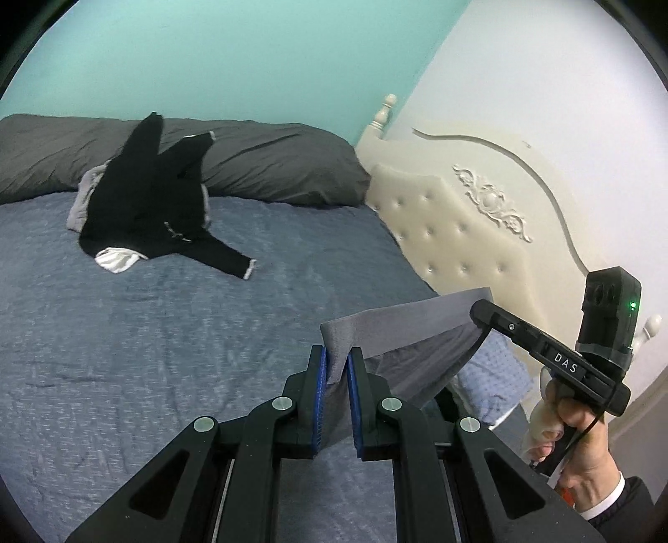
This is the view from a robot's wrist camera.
- camera to the grey garment at pixel (401,330) distance pls
1: 37.6 cm 2: 9.9 cm 3: 15.4 cm 4: 24.1 cm
- 3
- Identify whichever of pixel (260,117) and the bed at pixel (167,326) lies farther from the camera.
1: pixel (260,117) 2: the bed at pixel (167,326)
- 1
- How far away from the viewer does pixel (433,363) sit?
1: 17.5 cm 2: 12.3 cm
- 1
